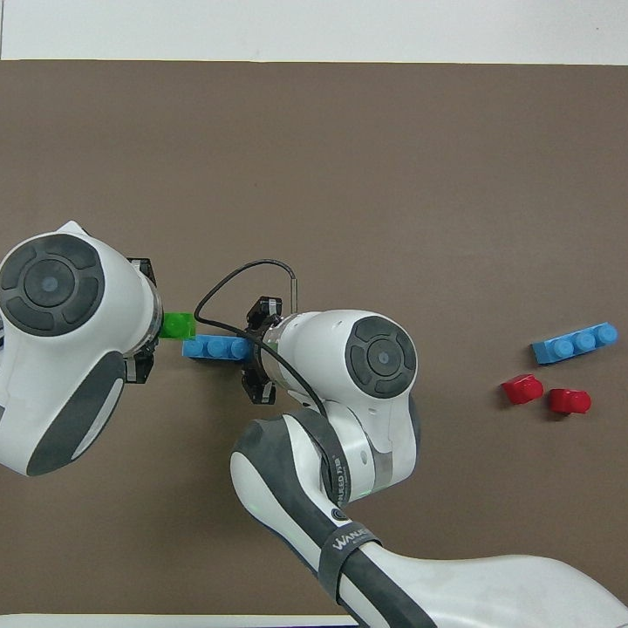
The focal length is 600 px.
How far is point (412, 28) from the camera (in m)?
0.916
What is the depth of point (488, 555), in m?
0.818
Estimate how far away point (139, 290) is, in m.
0.460
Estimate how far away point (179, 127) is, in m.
0.888
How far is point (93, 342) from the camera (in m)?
0.408
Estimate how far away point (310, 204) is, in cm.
87.7
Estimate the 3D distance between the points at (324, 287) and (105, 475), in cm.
40.8
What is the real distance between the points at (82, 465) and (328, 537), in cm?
48.8
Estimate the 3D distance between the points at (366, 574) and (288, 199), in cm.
57.9
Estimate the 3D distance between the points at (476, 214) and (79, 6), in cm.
67.7
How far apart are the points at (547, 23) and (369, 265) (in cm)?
46.9
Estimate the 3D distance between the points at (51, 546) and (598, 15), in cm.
112.1
